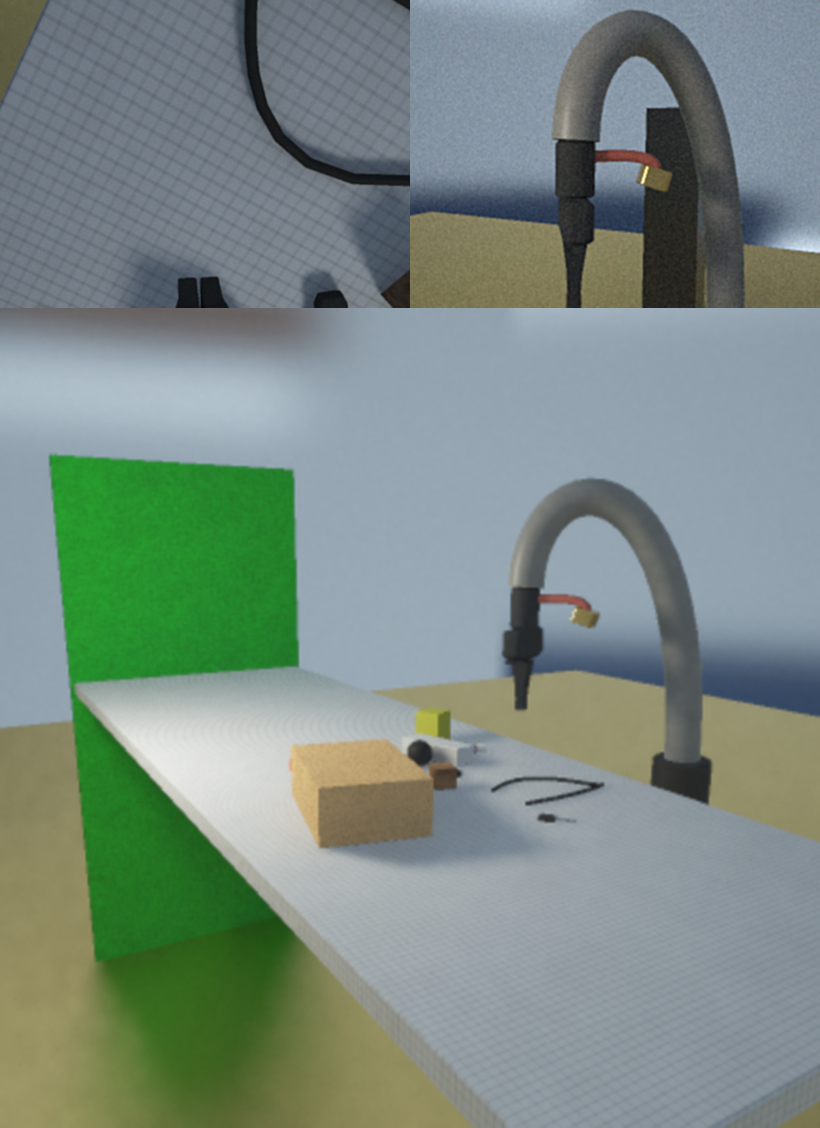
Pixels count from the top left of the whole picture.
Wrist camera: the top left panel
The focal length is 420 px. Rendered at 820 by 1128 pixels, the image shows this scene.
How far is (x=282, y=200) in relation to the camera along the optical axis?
25.0 centimetres

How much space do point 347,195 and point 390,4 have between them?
0.104 meters

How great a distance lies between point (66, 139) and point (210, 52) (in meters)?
0.091

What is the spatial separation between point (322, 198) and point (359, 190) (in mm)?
22

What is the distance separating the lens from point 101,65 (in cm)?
22.1

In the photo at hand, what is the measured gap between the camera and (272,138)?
9.45 inches

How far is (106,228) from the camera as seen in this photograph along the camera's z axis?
0.243m

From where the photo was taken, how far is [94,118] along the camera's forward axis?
227mm

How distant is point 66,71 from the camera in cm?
22.0

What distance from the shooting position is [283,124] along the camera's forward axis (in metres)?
0.239

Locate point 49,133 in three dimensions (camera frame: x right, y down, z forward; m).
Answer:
(-0.085, -0.011, 0.226)

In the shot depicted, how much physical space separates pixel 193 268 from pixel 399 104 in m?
0.149

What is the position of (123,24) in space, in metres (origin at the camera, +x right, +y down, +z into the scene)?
(-0.042, -0.066, 0.217)

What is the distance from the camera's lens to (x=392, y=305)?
10.21 inches

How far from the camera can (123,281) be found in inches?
9.94

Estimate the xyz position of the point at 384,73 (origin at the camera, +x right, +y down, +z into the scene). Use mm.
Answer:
(95, -43, 238)
